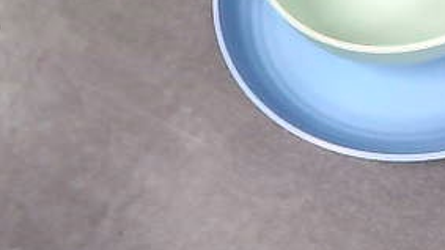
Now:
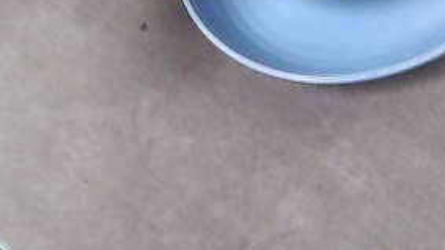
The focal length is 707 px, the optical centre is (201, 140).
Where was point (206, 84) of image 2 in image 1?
[59, 72]
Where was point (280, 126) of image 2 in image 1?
[128, 101]
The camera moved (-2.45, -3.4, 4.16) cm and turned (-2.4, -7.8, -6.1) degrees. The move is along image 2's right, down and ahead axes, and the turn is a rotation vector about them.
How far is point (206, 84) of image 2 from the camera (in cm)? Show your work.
Match in image 1: (59, 72)
Lens distortion: small
Without the rotation = (59, 72) rotated by (2.4, 7.8, 6.1) degrees = (166, 34)
Disparity in y = 34 - 84 = -50 px
Pixels from centre = 34 - 140 = -106 px
Depth = (focal length · move down - pixels from centre · move ahead) / disparity = (707 · (-3.4) - (-106) · 4.16) / (-50) = (-2403.8 - (-440.96)) / (-50) = -1962.84 / (-50) = 39.3 cm
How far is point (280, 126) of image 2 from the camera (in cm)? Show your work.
Match in image 1: (128, 101)
Lens distortion: small
Without the rotation = (128, 101) rotated by (2.4, 7.8, 6.1) degrees = (230, 69)
Disparity in y = 69 - 126 = -57 px
Pixels from centre = 69 - 140 = -71 px
Depth = (focal length · move down - pixels from centre · move ahead) / disparity = (707 · (-3.4) - (-71) · 4.16) / (-57) = (-2403.8 - (-295.36)) / (-57) = -2108.44 / (-57) = 37.0 cm
